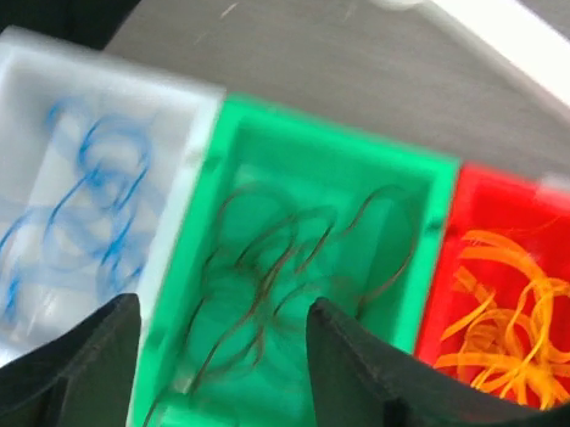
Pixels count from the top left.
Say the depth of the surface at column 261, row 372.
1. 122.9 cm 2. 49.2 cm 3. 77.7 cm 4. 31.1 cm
4

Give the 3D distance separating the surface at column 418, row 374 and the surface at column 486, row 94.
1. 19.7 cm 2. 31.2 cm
2

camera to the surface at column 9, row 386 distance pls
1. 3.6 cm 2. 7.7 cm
2

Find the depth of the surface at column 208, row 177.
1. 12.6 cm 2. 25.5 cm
2

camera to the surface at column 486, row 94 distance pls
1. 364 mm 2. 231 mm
1

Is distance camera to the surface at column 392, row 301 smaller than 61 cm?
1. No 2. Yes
2

